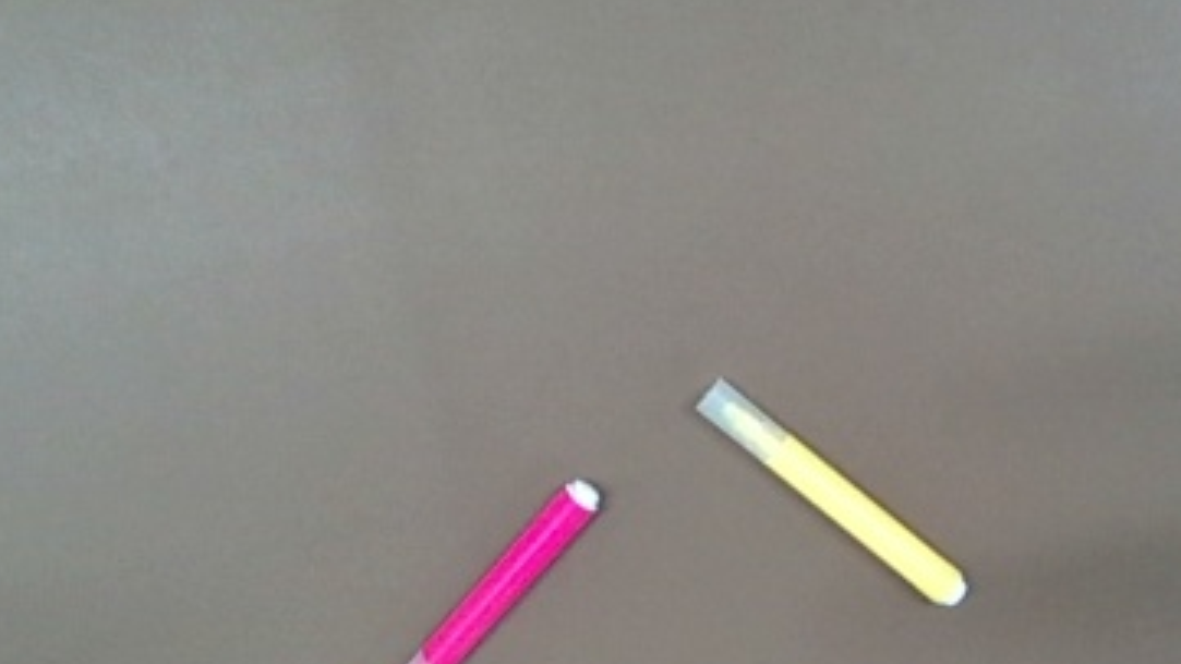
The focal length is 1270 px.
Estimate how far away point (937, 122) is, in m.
0.484
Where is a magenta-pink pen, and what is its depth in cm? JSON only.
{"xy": [557, 521], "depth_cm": 51.1}
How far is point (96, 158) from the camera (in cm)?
48.3
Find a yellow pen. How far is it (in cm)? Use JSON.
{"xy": [727, 407], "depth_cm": 50.1}
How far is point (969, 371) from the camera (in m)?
0.507
